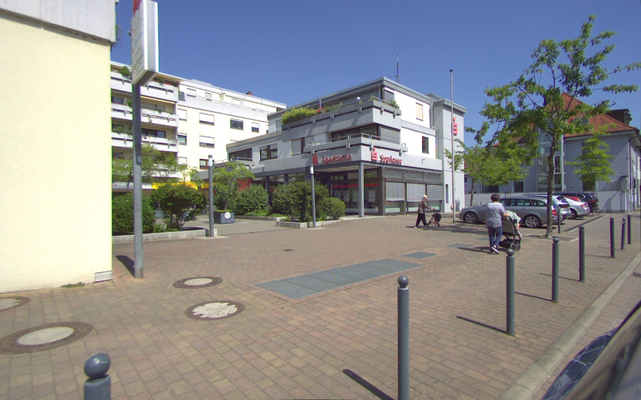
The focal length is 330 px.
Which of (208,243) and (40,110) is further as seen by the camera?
(208,243)

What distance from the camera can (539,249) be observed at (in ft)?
30.3

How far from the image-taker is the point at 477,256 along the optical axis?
8.13 metres

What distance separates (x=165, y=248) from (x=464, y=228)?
1224 cm

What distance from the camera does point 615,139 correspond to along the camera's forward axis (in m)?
31.1

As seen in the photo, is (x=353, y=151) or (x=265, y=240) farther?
(x=353, y=151)

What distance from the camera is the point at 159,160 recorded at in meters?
34.8

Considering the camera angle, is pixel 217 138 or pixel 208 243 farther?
pixel 217 138

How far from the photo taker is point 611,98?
10970mm

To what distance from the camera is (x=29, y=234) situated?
4.87 m

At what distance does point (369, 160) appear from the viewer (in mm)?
21089

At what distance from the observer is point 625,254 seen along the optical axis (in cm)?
859

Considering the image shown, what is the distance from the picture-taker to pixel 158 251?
28.7 feet

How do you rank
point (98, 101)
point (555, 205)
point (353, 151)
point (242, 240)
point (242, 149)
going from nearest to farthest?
point (98, 101)
point (242, 240)
point (555, 205)
point (353, 151)
point (242, 149)

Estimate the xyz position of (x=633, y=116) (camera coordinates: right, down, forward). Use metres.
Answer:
(34.86, -8.41, 36.41)

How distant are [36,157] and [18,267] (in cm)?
155

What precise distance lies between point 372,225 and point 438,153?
50.8 ft

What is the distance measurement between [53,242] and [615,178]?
136 ft

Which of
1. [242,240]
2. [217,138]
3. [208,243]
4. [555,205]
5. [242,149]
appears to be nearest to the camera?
[208,243]

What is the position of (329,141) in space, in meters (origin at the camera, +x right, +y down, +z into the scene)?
(1.00, -4.15, 25.86)

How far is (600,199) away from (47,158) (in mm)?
38232

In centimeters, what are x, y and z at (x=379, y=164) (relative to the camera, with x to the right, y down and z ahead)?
(416, -202, 2196)

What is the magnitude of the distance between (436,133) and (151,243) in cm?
2488
